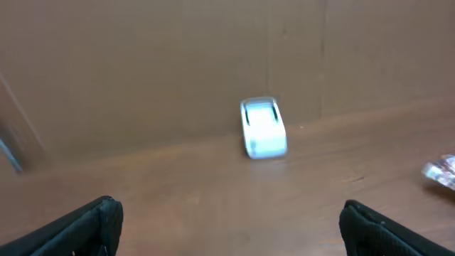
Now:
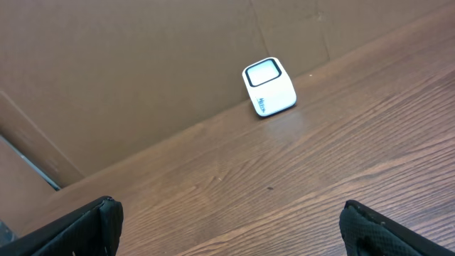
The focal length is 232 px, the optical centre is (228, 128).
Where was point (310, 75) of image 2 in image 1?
[301, 127]
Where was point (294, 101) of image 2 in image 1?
[284, 153]
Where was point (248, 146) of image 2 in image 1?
[233, 186]
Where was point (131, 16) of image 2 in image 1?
[152, 28]
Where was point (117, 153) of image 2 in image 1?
[95, 149]
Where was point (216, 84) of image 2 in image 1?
[213, 111]
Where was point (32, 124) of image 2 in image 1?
[12, 98]
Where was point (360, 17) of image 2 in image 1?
[355, 89]
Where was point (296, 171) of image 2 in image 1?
[274, 226]
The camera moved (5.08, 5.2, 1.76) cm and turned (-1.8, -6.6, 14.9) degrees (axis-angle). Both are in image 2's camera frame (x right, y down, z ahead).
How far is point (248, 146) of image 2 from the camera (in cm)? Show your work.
Same point in image 1: (233, 186)
Lens distortion: small
Without the rotation = (233, 186) rotated by (1.8, 6.6, -14.9) degrees = (273, 172)
Disparity in y = 172 - 146 = 26 px
Pixels from centre = 172 - 128 = 44 px
Depth = (focal length * move down - pixels from centre * move ahead) / disparity = (232 * 5.2 - 44 * 1.76) / 26 = (1206.4 - 77.44) / 26 = 1128.96 / 26 = 43.4 cm
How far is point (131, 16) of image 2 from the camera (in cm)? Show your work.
Same point in image 1: (152, 28)
Lens distortion: small
Without the rotation = (152, 28) rotated by (1.8, 6.6, -14.9) degrees = (156, 42)
Disparity in y = 42 - 16 = 26 px
Pixels from centre = 42 - 128 = -86 px
Depth = (focal length * move down - pixels from centre * move ahead) / disparity = (232 * 5.2 - (-86) * 1.76) / 26 = (1206.4 - (-151.36)) / 26 = 1357.76 / 26 = 52.2 cm
